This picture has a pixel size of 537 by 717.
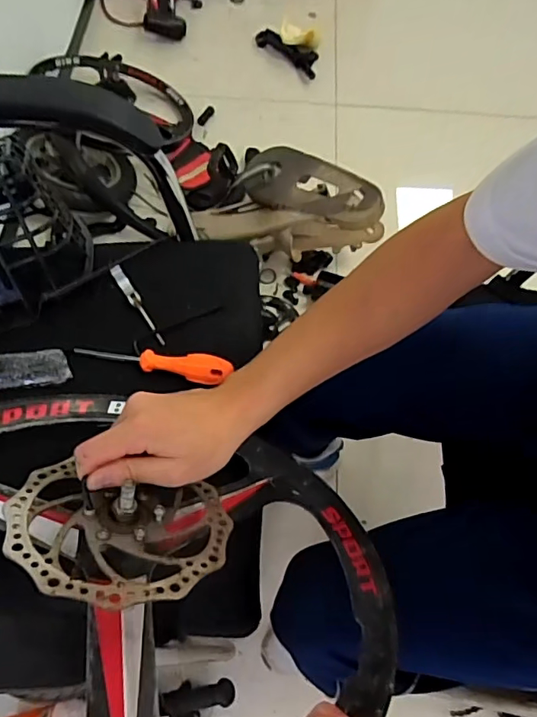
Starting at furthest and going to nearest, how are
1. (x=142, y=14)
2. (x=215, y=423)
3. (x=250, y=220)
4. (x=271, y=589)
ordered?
(x=142, y=14) > (x=250, y=220) > (x=271, y=589) > (x=215, y=423)

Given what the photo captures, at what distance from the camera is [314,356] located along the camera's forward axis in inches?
15.32

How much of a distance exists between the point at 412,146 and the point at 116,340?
1.550 metres

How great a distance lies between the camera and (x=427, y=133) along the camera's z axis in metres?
1.735

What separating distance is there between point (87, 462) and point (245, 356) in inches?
12.56

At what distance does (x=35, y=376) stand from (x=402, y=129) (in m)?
1.527

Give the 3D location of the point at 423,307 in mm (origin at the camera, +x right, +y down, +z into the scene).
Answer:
(119, -38, 399)

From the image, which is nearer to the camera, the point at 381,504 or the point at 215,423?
the point at 215,423

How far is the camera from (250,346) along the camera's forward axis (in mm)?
639

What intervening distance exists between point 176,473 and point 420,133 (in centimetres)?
171.0

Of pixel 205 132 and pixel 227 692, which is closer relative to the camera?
pixel 227 692

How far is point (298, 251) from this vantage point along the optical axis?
3.778 ft

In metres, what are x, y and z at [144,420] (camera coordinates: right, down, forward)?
(-0.087, 0.044, 0.356)

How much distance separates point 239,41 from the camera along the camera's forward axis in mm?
1652

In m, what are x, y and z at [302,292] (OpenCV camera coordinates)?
(0.077, -0.150, 1.190)

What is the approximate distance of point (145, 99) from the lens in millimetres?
1434

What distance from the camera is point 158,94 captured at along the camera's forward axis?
146.8 cm

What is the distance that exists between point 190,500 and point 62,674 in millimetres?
161

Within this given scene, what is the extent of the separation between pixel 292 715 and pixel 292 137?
148.0 centimetres

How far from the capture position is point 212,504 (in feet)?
1.285

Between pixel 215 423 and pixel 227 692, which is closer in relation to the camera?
pixel 215 423

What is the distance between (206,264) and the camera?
0.679m

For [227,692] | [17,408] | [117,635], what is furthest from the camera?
[227,692]
